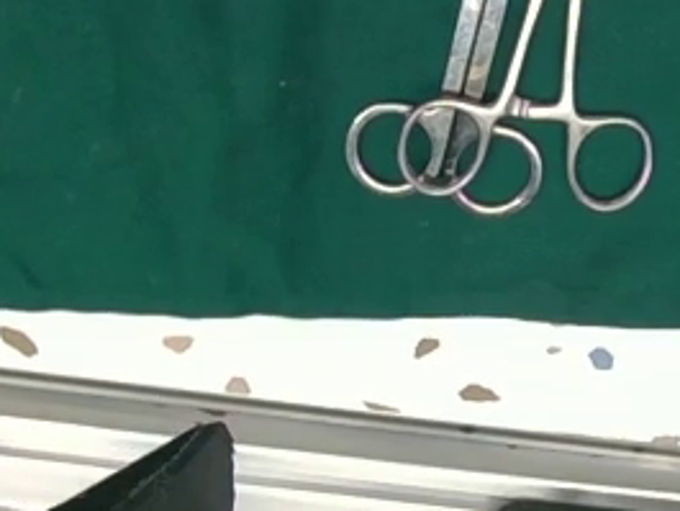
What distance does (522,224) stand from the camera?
289 millimetres

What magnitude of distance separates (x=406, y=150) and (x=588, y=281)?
2.63 inches

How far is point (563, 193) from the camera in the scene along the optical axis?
0.927 feet

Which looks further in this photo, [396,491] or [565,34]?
[396,491]

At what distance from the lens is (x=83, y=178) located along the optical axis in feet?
0.98

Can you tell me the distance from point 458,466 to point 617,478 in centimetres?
5.6

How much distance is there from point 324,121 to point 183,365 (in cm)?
10.1

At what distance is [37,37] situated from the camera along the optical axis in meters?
0.28

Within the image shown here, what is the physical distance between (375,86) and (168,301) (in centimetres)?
9.5

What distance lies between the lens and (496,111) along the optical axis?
0.27 m

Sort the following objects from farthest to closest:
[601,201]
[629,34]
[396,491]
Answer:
[396,491] → [601,201] → [629,34]

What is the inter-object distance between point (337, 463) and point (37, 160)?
0.14 metres

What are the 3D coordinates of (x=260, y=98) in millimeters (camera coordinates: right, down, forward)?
(-20, -41, 279)

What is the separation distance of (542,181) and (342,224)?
0.193 feet

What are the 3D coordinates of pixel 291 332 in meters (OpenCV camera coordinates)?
(-0.015, 0.025, 0.323)

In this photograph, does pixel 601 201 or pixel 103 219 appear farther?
pixel 103 219

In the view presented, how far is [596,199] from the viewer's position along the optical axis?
0.924 ft

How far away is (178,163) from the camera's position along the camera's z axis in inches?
11.49

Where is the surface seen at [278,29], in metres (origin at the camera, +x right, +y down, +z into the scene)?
(-0.015, -0.058, 0.269)

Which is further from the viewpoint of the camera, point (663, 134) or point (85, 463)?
point (85, 463)

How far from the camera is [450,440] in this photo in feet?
1.12

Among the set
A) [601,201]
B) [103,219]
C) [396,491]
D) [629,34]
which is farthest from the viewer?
[396,491]

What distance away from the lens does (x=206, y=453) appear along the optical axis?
0.14m
